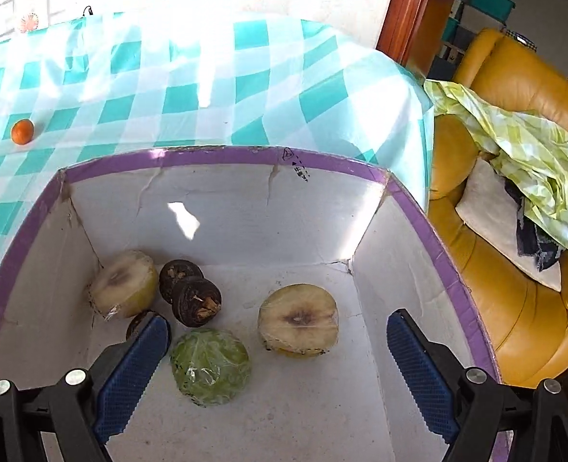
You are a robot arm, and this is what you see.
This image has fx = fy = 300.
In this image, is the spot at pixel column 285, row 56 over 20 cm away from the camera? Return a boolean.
true
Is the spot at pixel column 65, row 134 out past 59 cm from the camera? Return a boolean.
false
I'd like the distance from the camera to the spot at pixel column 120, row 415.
about 6.3 cm
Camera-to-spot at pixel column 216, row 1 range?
about 71.9 cm
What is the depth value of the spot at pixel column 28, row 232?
about 12.5 cm
